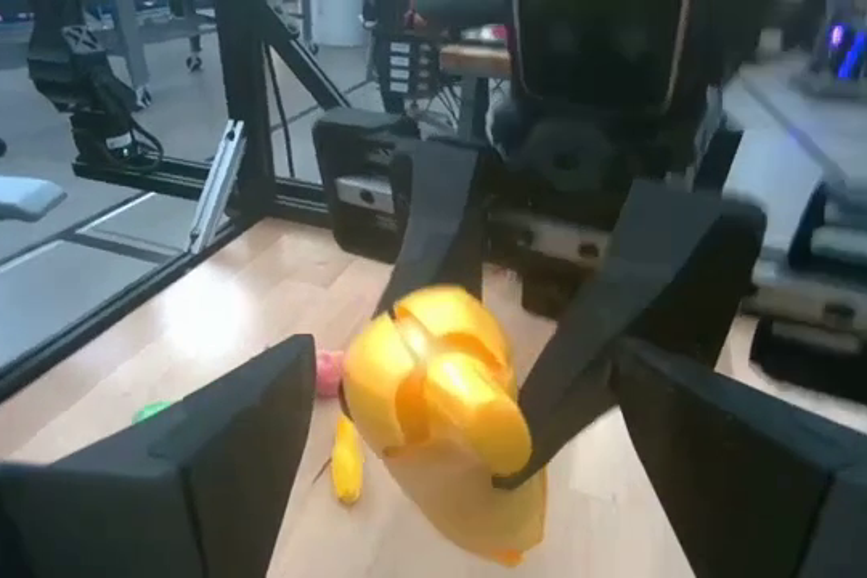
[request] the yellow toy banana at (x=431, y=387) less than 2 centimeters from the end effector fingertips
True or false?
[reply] false
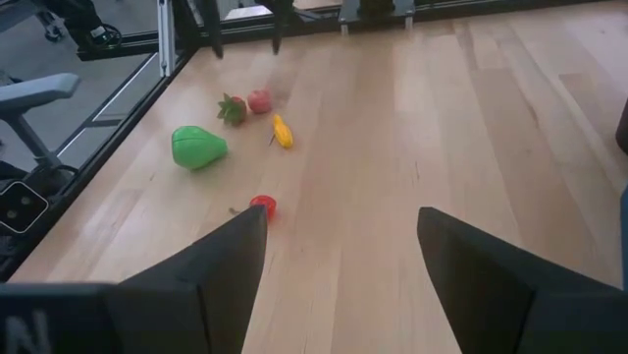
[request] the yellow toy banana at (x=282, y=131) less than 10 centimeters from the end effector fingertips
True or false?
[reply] false
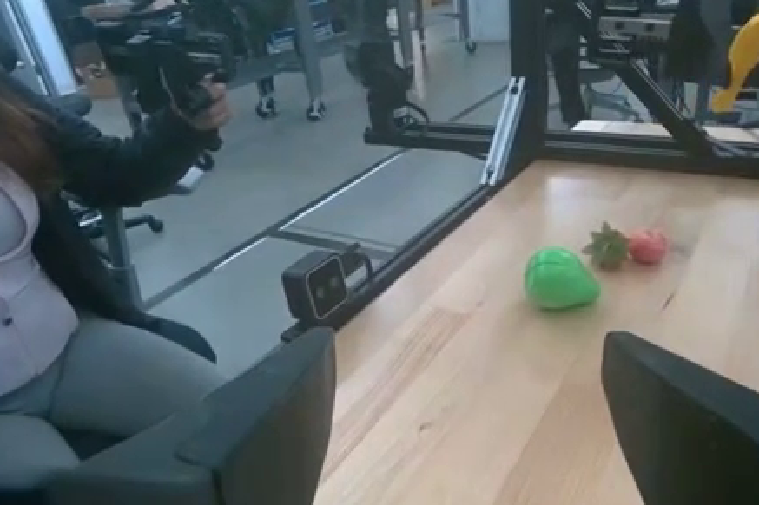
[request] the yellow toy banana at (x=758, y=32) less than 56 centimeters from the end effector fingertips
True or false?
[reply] true
